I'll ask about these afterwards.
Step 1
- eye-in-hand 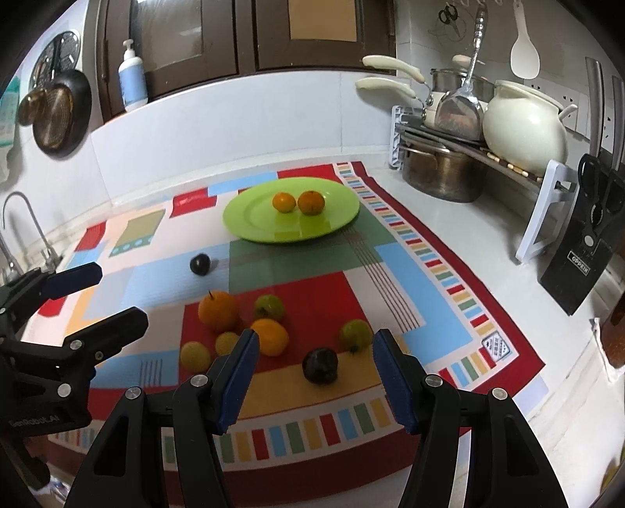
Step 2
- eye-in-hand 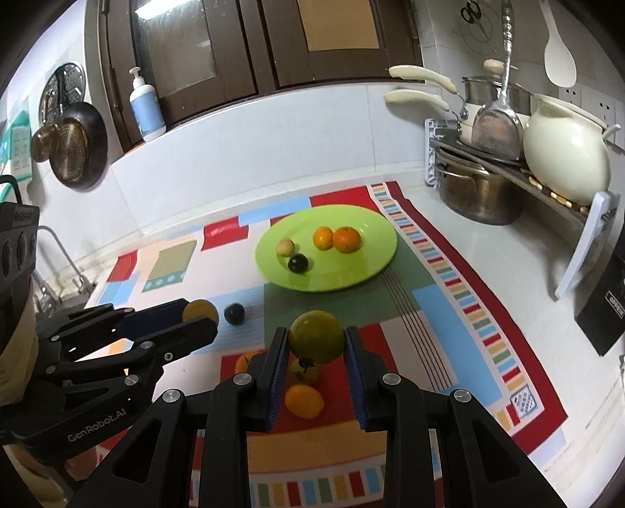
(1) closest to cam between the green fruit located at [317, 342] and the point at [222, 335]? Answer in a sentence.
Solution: Between the green fruit located at [317, 342] and the point at [222, 335], the lens is nearest to the green fruit located at [317, 342].
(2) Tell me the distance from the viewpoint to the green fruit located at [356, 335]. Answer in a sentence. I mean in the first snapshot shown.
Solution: The depth of the green fruit located at [356, 335] is 0.190 metres.
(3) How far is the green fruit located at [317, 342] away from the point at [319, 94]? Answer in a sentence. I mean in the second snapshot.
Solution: The distance separating the green fruit located at [317, 342] and the point at [319, 94] is roughly 0.459 metres.
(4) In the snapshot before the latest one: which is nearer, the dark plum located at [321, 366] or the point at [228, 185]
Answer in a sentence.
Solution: Out of the dark plum located at [321, 366] and the point at [228, 185], closest to the camera is the dark plum located at [321, 366].
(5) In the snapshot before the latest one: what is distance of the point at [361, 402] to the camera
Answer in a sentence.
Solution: The distance from the camera to the point at [361, 402] is 0.166 metres.
